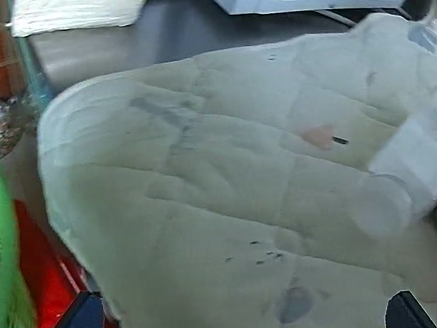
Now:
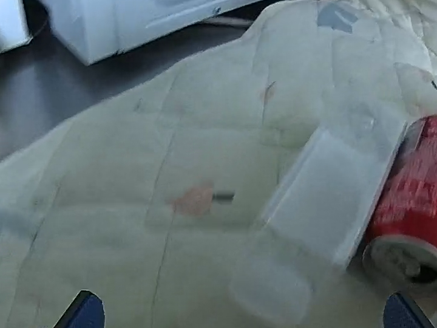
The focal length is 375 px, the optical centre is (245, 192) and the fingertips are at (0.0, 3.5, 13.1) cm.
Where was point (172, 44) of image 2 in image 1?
[287, 21]
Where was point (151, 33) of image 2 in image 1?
[283, 6]
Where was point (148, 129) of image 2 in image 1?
[282, 78]
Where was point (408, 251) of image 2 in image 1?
out of view
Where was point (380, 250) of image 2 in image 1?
out of view
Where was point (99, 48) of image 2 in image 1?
[244, 5]
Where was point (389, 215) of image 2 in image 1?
out of view
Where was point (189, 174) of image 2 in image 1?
[313, 117]
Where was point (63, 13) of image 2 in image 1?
out of view
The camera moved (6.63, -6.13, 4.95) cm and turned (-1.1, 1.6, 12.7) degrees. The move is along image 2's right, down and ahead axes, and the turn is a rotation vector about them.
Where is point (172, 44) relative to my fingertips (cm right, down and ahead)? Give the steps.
Match in image 1: (287, 21)
Lens distortion: too large to triangulate
Depth ~ 31.8 cm
Right of the camera ~ -6.7 cm
Down from the camera ~ -13.4 cm
Offset = (right, down, depth) - fingertips = (-6.7, -13.4, 31.8) - (0.0, 3.5, 13.1) = (-6.7, -16.9, 18.7) cm
Between the fingers? no
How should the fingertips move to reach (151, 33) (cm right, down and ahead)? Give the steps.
Match in image 1: (283, 6)
Lens distortion: too large to triangulate
Depth ~ 29.2 cm
Right of the camera ~ -8.0 cm
Down from the camera ~ -13.5 cm
Offset = (right, down, depth) - fingertips = (-8.0, -13.5, 29.2) - (0.0, 3.5, 13.1) = (-8.0, -17.0, 16.1) cm
Between the fingers? no
